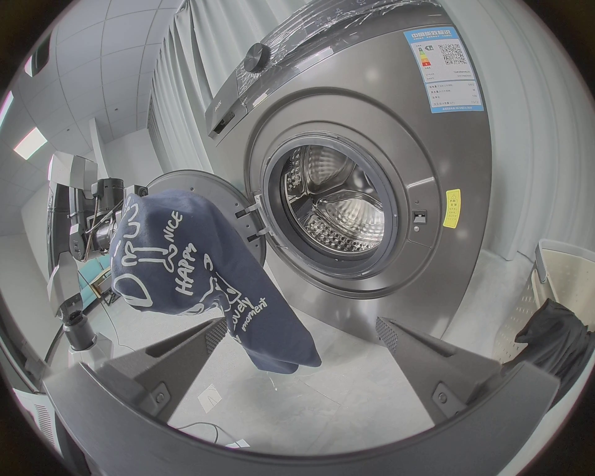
distance from camera to point <336, 350>?
A) 18.9 inches B) 9.7 inches
A

Distance, point <210, 296> to point <334, 293>?
A) 47.2 inches B) 25.7 inches C) 7.7 inches D) 14.1 inches
D

From where this photo was taken, how far away is point <215, 372>?
A) 10.2 inches B) 19.4 inches C) 36.7 inches D) 69.6 inches
B

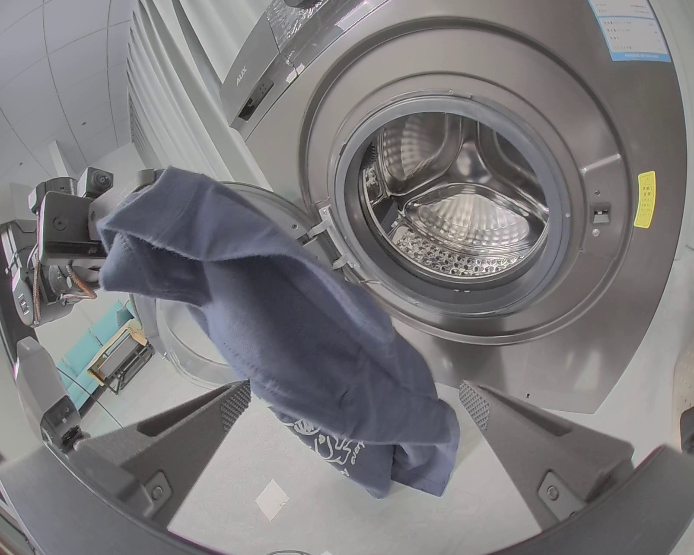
distance from camera to point <419, 302>?
A) 7.9 inches B) 30.1 inches C) 58.9 inches D) 15.4 inches
D

Distance, point <419, 302> to point <438, 183>?
A) 12.6 inches B) 8.3 inches
A

From where this photo was taken, how far away is point <438, 183>?
A) 41.3 inches B) 85.2 inches C) 20.1 inches
C

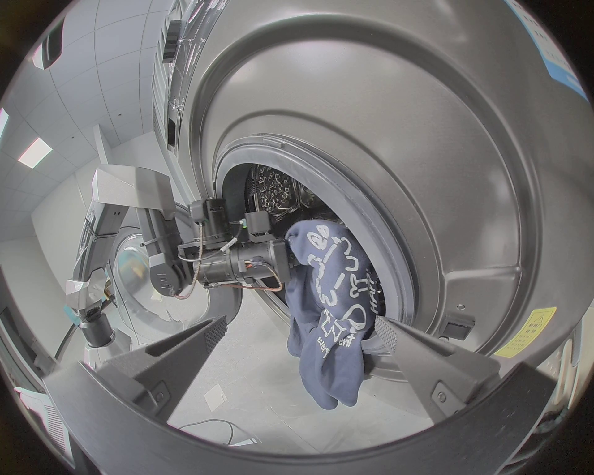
distance from camera to point <231, 298>?
A) 31.0 inches B) 14.8 inches
B

Distance, point <372, 192> to point <189, 120>?
A) 9.0 inches B) 2.3 inches C) 4.5 inches
A

From where this photo was taken, how far away is point <189, 120>?
A) 6.0 inches B) 3.5 inches
A

